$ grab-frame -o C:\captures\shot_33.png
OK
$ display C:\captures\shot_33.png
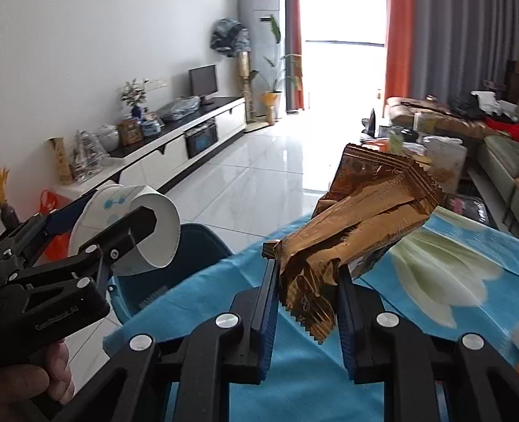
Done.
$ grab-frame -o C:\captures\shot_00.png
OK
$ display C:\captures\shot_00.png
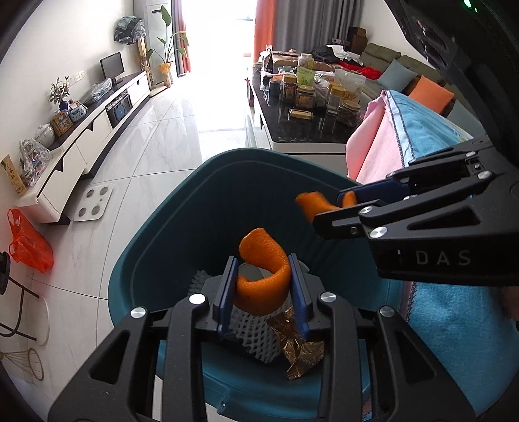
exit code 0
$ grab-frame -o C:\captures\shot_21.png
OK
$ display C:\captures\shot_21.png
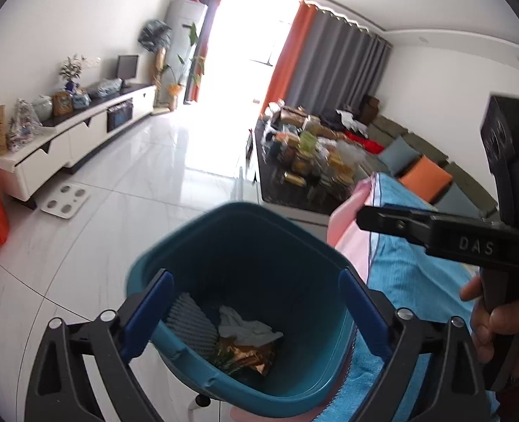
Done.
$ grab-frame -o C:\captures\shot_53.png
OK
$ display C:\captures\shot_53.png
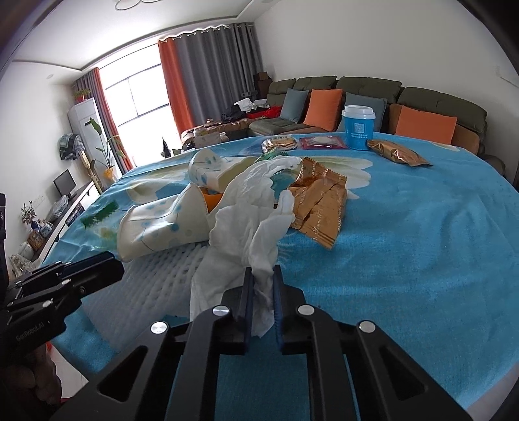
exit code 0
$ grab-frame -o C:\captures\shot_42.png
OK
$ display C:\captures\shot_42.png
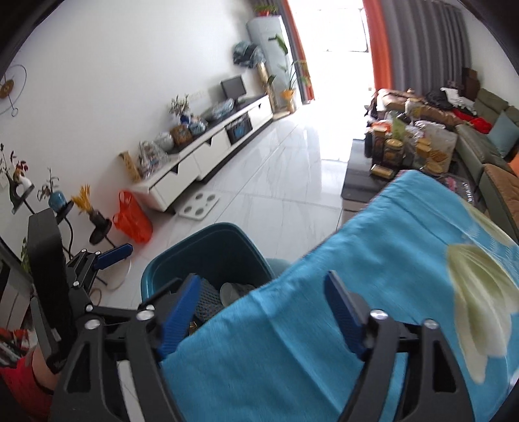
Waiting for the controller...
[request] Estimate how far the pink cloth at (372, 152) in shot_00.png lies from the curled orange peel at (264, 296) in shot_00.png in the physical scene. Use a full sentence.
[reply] As the crow flies, the curled orange peel at (264, 296) in shot_00.png to the pink cloth at (372, 152) in shot_00.png is 1.1 feet.
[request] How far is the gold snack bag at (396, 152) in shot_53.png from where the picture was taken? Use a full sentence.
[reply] The image puts the gold snack bag at (396, 152) in shot_53.png at a depth of 0.8 feet.
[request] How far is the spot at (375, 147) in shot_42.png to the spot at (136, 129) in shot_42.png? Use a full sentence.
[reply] The distance of the spot at (375, 147) in shot_42.png from the spot at (136, 129) in shot_42.png is about 5.9 feet.
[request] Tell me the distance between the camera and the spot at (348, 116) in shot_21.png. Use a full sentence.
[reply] The depth of the spot at (348, 116) in shot_21.png is 8.8 feet.
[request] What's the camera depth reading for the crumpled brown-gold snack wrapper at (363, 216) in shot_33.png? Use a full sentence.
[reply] Judging by eye, the crumpled brown-gold snack wrapper at (363, 216) in shot_33.png is 0.4 feet from the camera.
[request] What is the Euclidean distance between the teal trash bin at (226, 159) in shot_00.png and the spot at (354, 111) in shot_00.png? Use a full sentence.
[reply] The direct distance between the teal trash bin at (226, 159) in shot_00.png and the spot at (354, 111) in shot_00.png works out to 2.7 feet.
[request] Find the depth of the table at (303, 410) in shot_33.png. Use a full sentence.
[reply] The scene depth at the table at (303, 410) in shot_33.png is 0.6 feet.
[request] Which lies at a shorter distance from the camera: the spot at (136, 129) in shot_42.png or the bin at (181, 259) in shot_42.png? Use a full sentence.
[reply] Between the spot at (136, 129) in shot_42.png and the bin at (181, 259) in shot_42.png, the lens is nearest to the bin at (181, 259) in shot_42.png.
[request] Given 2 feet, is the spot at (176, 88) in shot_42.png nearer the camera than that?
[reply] No
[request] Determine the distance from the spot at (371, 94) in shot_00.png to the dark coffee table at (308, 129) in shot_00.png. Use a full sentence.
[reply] The real-world distance between the spot at (371, 94) in shot_00.png and the dark coffee table at (308, 129) in shot_00.png is approximately 4.2 feet.
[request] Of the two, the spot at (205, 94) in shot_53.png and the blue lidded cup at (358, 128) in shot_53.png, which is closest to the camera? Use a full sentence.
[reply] Depth-wise, of the spot at (205, 94) in shot_53.png and the blue lidded cup at (358, 128) in shot_53.png, the nearer is the blue lidded cup at (358, 128) in shot_53.png.
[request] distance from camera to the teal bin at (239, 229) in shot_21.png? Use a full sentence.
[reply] Measured from the camera, the teal bin at (239, 229) in shot_21.png is 0.9 feet away.
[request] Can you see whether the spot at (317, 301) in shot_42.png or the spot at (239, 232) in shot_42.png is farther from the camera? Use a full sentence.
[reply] From the camera's viewpoint, the farther of the spot at (317, 301) in shot_42.png and the spot at (239, 232) in shot_42.png is the spot at (239, 232) in shot_42.png.
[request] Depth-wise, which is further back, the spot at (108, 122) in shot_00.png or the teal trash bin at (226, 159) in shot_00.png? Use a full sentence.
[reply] Between the spot at (108, 122) in shot_00.png and the teal trash bin at (226, 159) in shot_00.png, the one lying at greater depth is the spot at (108, 122) in shot_00.png.
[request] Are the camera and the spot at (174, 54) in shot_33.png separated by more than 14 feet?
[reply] No
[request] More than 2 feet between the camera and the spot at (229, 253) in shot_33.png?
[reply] No
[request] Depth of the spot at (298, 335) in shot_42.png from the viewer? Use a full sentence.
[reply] The image puts the spot at (298, 335) in shot_42.png at a depth of 0.5 feet.
